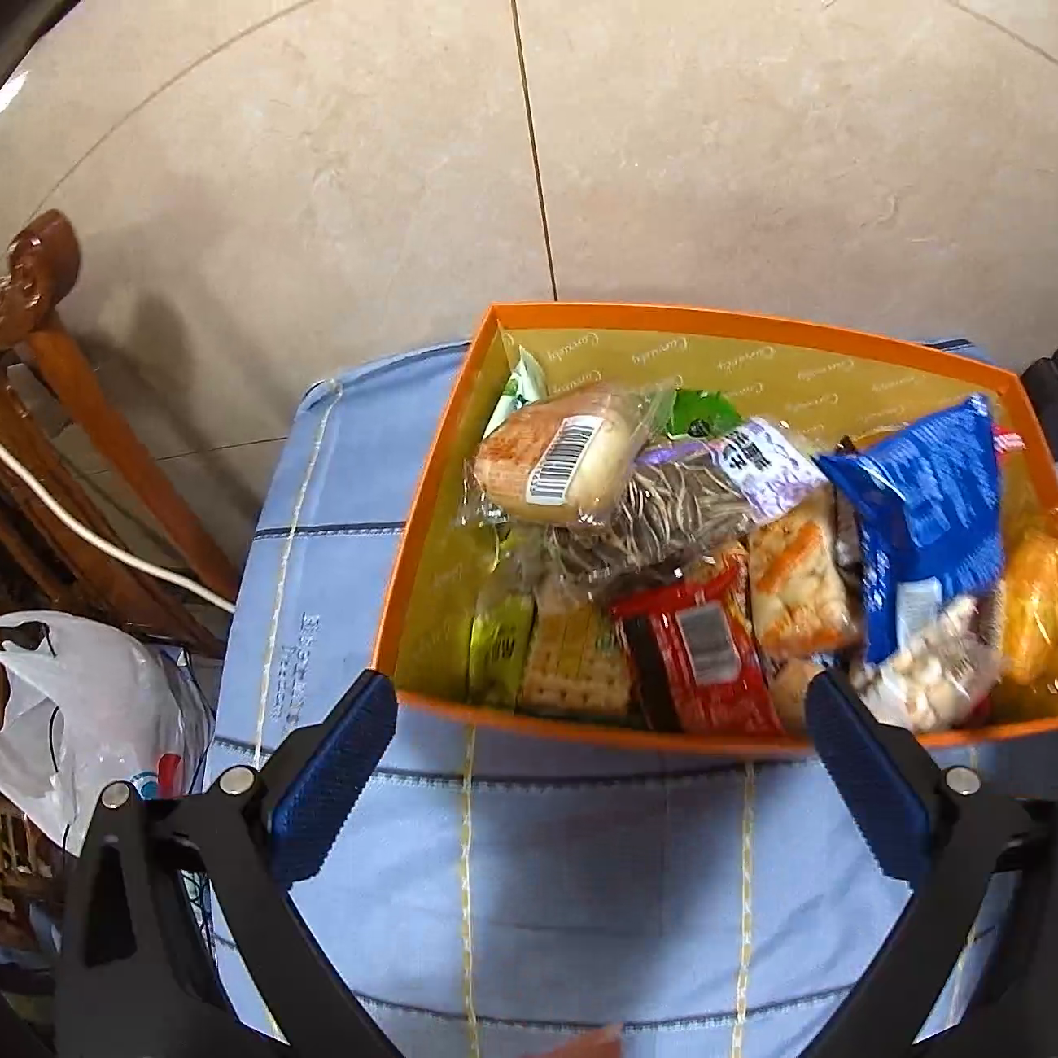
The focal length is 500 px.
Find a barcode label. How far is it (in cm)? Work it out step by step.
Pixel: (548, 483)
Endpoints: (538, 504), (582, 416)
Apparent span = sqrt((582 - 538)**2 + (504 - 416)**2) = 98 px
Actual span ~ 4.0 cm
Depth = focal length * actual span / apparent span = 500 * 4.0 / 98 = 20.4 cm
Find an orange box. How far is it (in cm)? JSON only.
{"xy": [829, 383], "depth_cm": 27.8}
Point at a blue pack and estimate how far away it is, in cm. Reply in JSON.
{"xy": [924, 490], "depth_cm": 15.4}
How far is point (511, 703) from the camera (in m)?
0.214
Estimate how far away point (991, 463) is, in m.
0.174
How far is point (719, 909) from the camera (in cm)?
21.4
